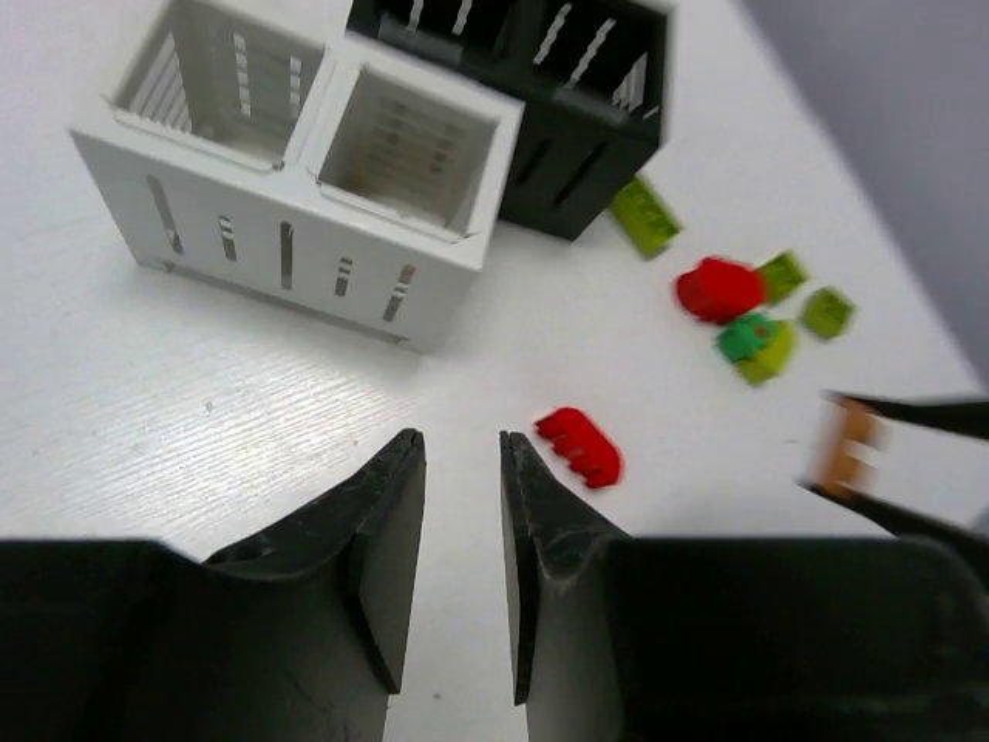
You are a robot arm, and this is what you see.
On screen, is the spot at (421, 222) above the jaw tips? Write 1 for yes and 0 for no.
1
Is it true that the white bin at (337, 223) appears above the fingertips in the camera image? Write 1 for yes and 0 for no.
1
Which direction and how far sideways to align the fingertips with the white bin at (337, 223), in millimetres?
Left: 63 millimetres
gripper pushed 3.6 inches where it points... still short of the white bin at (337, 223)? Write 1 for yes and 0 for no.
1
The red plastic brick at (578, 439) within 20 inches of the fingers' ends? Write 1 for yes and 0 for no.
1
